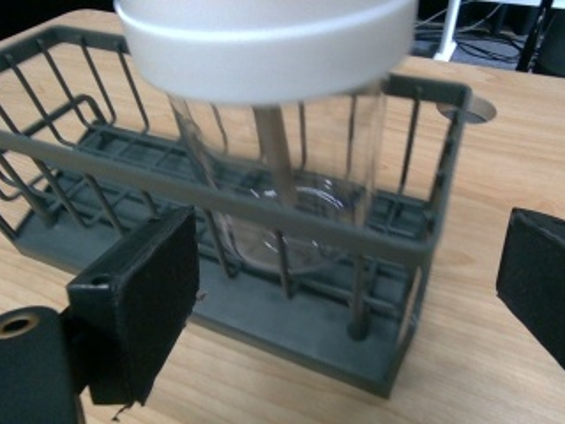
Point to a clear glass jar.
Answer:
(290, 177)

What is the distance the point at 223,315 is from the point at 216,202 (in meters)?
0.09

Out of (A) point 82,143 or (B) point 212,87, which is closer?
(B) point 212,87

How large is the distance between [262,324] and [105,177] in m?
0.09

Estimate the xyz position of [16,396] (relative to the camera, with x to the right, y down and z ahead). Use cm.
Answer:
(-3.3, 2.3, 5.0)

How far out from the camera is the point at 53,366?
0.05 metres

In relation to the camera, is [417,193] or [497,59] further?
[497,59]

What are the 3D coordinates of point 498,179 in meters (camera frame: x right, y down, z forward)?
(0.151, -0.023, 0.258)

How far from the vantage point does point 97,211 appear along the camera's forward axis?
228mm

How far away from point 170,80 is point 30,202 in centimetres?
15.7

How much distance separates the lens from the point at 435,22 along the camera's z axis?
198.3 centimetres

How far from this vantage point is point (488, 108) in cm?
32.0

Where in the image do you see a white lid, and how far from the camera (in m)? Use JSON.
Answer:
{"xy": [263, 41], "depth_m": 0.081}

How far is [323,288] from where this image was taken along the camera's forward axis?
0.18 meters

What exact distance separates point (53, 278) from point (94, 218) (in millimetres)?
43

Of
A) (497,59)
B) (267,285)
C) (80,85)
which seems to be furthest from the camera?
(497,59)

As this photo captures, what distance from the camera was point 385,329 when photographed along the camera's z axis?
16.7 centimetres

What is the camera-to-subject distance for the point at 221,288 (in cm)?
19.4

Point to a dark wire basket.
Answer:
(43,140)

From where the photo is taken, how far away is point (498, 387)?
16.5 cm
